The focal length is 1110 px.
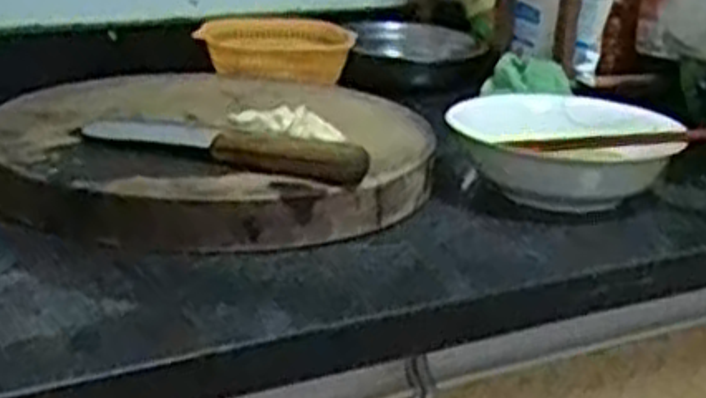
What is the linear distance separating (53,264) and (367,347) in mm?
198

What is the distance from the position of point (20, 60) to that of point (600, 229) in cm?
54.0

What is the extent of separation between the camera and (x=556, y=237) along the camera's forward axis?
741mm

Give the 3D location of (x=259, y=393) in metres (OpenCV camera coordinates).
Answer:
(-0.051, 0.107, 0.606)

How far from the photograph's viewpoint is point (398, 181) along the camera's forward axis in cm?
74.3

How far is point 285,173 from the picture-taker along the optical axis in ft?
2.303

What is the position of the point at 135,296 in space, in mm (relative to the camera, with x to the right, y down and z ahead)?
(-130, 58, 658)

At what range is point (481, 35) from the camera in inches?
44.02

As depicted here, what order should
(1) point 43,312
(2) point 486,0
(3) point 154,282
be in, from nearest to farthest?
1. (1) point 43,312
2. (3) point 154,282
3. (2) point 486,0

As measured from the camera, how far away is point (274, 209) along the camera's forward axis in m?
0.691

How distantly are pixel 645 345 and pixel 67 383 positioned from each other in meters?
0.428

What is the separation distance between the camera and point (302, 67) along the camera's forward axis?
0.991 m

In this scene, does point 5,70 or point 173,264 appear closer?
point 173,264

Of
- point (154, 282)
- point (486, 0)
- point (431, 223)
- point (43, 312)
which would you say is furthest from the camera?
point (486, 0)

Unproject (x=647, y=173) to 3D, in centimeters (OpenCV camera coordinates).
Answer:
(20.8, -1.8, 79.4)

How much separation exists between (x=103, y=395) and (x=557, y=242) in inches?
12.70

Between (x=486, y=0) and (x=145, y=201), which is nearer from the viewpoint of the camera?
(x=145, y=201)

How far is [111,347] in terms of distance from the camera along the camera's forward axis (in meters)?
0.561

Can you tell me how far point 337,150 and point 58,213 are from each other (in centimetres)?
18.5

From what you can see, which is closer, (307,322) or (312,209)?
(307,322)

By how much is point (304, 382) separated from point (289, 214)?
0.391 ft

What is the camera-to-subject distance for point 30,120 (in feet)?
2.574

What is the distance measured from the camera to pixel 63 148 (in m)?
0.761
